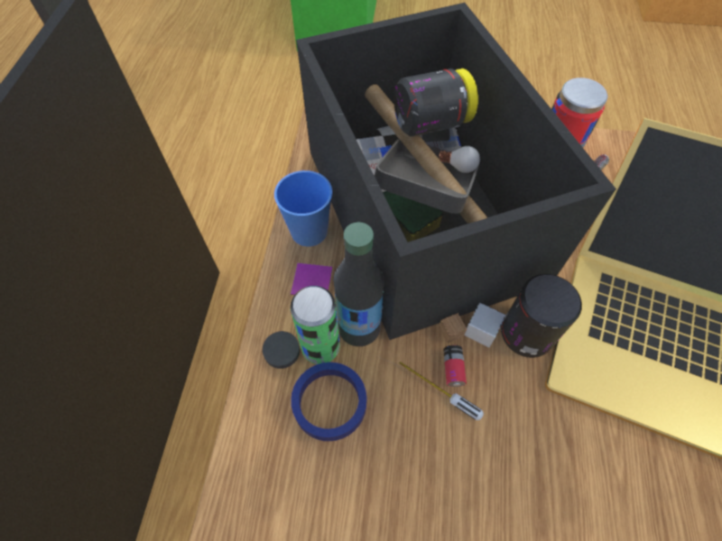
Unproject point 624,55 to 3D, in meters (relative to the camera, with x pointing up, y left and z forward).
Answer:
(0.941, -1.154, 2.159)

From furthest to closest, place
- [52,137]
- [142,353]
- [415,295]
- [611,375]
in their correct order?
[142,353]
[52,137]
[611,375]
[415,295]

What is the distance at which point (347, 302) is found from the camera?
0.579 metres

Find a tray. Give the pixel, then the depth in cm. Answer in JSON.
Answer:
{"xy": [416, 172], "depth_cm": 70.6}

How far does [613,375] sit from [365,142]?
18.75 inches

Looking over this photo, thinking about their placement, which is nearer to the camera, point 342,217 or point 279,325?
point 279,325

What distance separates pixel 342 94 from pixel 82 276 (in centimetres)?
56.5

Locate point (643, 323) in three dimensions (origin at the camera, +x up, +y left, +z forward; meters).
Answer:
(-0.074, -0.395, 0.692)

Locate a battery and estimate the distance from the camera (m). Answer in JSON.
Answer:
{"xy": [454, 366], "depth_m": 0.647}

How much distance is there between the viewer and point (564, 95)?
2.476ft

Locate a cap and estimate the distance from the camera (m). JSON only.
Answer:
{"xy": [281, 350], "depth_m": 0.672}

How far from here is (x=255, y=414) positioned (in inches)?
25.23

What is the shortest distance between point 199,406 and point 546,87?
1806 mm

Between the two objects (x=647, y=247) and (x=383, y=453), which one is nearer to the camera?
(x=383, y=453)

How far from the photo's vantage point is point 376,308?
23.88 inches

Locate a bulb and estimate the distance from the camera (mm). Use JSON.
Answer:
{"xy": [461, 159], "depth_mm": 697}

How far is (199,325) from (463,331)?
1.016 meters

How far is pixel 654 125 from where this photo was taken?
0.660 m

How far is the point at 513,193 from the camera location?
0.735 metres

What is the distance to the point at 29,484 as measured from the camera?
0.809 metres

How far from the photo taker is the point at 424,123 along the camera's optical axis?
66.6 cm
